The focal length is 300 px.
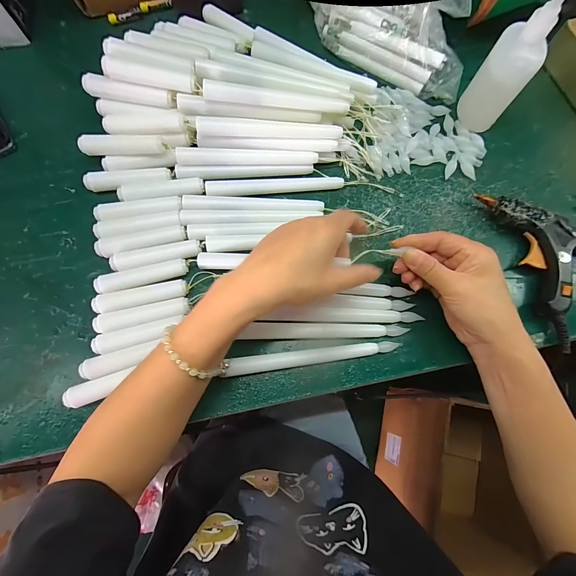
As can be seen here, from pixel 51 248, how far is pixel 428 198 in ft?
1.361

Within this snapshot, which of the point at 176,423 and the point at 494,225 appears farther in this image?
the point at 494,225

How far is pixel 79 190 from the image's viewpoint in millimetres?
340

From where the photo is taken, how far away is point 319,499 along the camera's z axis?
0.357 meters

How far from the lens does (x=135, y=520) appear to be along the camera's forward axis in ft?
0.731

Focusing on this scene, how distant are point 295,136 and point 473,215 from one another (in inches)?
8.43

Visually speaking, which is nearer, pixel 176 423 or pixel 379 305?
pixel 176 423

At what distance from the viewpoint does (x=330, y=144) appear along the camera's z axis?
1.074 ft

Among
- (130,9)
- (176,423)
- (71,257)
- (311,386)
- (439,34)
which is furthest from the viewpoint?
(130,9)

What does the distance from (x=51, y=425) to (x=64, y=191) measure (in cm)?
24.7

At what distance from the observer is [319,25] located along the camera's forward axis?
39.7cm

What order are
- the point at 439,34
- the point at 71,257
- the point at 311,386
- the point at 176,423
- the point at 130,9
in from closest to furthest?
1. the point at 176,423
2. the point at 311,386
3. the point at 71,257
4. the point at 439,34
5. the point at 130,9

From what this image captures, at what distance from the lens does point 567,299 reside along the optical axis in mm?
289

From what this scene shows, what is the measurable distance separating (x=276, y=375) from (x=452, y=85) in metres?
0.392

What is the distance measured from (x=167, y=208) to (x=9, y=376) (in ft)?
0.752

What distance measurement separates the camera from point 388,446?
0.878m

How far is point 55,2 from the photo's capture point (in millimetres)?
405

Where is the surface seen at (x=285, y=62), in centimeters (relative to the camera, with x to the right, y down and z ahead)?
(-0.3, -25.3, 35.5)

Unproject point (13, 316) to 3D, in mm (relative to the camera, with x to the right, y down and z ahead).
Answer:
(-280, 30, 301)

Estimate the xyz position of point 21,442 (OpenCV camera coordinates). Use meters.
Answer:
(-0.250, 0.146, 0.270)

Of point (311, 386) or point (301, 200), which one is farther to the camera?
point (301, 200)

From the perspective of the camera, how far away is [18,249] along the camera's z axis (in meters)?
0.320

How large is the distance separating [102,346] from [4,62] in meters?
0.378
